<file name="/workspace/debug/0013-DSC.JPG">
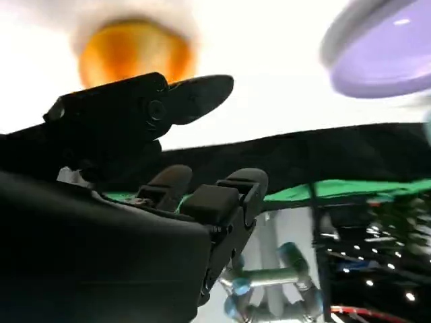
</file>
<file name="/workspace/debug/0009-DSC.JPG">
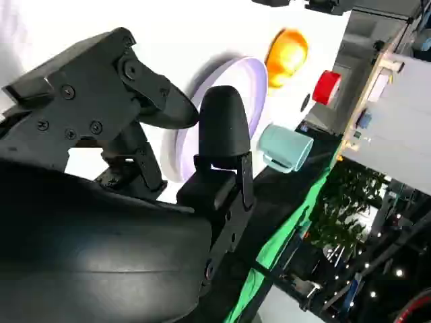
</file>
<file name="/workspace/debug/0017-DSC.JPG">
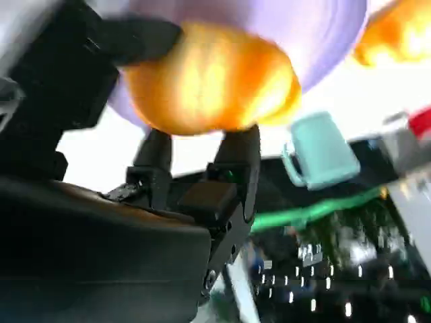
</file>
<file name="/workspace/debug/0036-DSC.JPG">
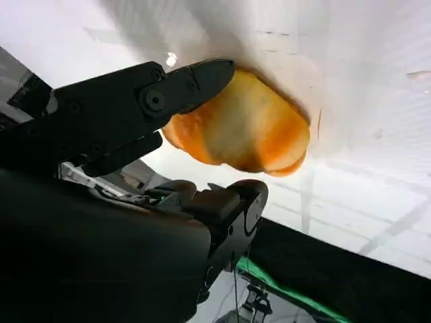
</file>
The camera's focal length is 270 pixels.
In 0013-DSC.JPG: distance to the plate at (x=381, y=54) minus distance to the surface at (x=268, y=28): 3.8 centimetres
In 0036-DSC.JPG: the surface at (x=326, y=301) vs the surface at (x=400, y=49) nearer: the surface at (x=400, y=49)
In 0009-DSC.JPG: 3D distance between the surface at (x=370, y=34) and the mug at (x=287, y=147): 209.7 centimetres
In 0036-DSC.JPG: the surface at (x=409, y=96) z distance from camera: 11.2 centimetres
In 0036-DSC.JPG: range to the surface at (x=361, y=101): 12.9 centimetres
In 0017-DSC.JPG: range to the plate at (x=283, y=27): 20.1 centimetres
